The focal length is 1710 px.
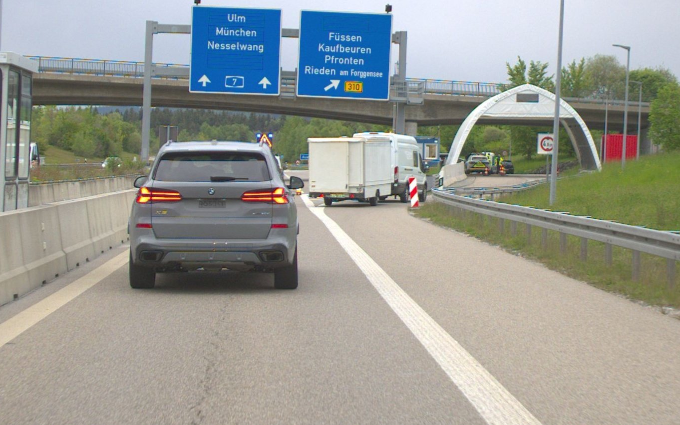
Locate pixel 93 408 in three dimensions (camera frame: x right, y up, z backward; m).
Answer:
(-1.52, -1.20, -10.55)

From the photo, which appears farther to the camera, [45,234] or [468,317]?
[45,234]

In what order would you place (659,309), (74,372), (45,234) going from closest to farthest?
(74,372), (659,309), (45,234)

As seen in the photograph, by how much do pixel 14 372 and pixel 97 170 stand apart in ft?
161

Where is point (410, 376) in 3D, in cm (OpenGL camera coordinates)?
(51, -116, -1229)

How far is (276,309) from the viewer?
17638 millimetres

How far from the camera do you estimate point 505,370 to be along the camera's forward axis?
12602 millimetres

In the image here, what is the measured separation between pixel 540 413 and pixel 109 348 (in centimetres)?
456

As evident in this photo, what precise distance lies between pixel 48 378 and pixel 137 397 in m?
1.01

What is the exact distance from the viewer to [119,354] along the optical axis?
13344 mm

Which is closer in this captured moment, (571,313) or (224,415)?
(224,415)

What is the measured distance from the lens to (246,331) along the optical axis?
15.3 metres

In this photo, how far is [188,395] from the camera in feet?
36.4

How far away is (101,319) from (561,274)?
8.99 m

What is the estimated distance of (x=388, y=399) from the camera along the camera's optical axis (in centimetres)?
1103

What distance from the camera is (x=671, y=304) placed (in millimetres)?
19064

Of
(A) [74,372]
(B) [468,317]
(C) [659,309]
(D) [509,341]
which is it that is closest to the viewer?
(A) [74,372]

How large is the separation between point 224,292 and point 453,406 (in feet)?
30.7

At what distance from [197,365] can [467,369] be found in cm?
199

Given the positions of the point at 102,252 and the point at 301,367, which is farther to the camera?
the point at 102,252

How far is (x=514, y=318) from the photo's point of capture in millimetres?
16942

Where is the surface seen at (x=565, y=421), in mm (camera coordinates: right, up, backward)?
(1333, -1226, -10137)

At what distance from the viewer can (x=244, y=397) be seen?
11026 millimetres
